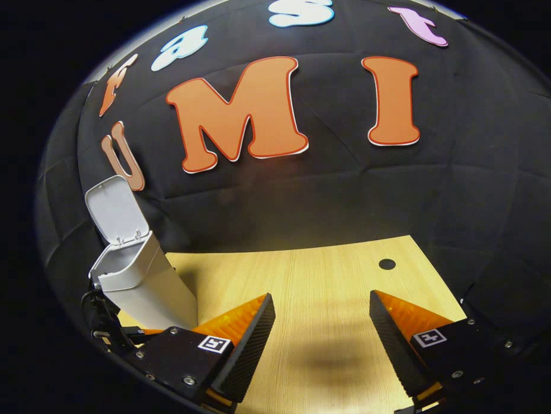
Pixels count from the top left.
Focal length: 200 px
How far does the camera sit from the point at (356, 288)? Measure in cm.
54.9
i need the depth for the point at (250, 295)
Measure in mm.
621
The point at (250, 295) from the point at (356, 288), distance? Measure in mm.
368
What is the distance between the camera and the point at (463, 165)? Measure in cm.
49.1
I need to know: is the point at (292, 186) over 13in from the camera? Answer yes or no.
Yes
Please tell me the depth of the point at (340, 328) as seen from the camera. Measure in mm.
420
